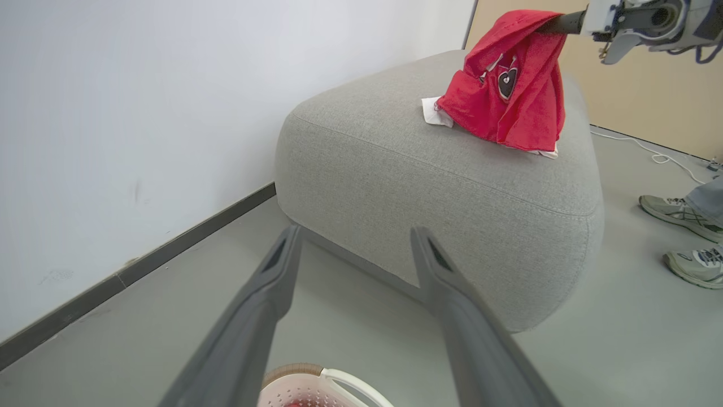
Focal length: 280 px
**I'd like to know the distance between the spot at (x=386, y=169) and the spot at (x=528, y=304). [millimeters]**
Approx. 296 mm

**how far away is the spot at (x=402, y=383) from the spot at (x=406, y=364)
[millimeters]**
Approx. 35 mm

**How far into the scene is the spot at (x=314, y=197), counting from the camera? [millimeters]**
Approx. 534 mm

